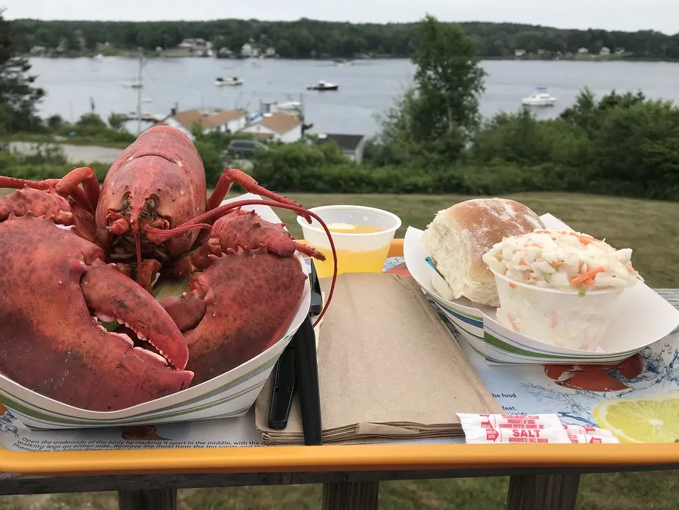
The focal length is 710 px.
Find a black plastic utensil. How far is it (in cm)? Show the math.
Position in the image: (299, 375)
Opposite edges: (304, 442), (311, 261)
Span in pixels = √((311 - 304)² + (442 - 261)²) = 181 px
Actual span ≈ 10.3 cm
Depth = focal length · actual span / span in pixels = 710 · 10.3 / 181 = 40.4 cm
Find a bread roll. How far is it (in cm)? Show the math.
Position in the image: (475, 241)
Opposite edges: (447, 282), (507, 198)
Span in pixels = √((507 - 447)² + (282 - 198)²) = 103 px
Actual span ≈ 8.1 cm
Depth = focal length · actual span / span in pixels = 710 · 8.1 / 103 = 55.8 cm
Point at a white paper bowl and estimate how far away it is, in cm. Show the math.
Position in the image: (154, 411)
Opposite edges: (9, 407), (286, 347)
Span in pixels = √((286 - 9)² + (407 - 347)²) = 283 px
Actual span ≈ 14.2 cm
Depth = focal length · actual span / span in pixels = 710 · 14.2 / 283 = 35.6 cm
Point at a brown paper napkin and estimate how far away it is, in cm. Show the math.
Position in the image: (383, 369)
Opposite edges: (262, 389), (465, 357)
Span in pixels = √((465 - 262)² + (389 - 357)²) = 206 px
Actual span ≈ 12.9 cm
Depth = focal length · actual span / span in pixels = 710 · 12.9 / 206 = 44.5 cm
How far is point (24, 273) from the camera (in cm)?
35.8
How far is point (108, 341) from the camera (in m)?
0.348
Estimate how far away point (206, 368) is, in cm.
37.1
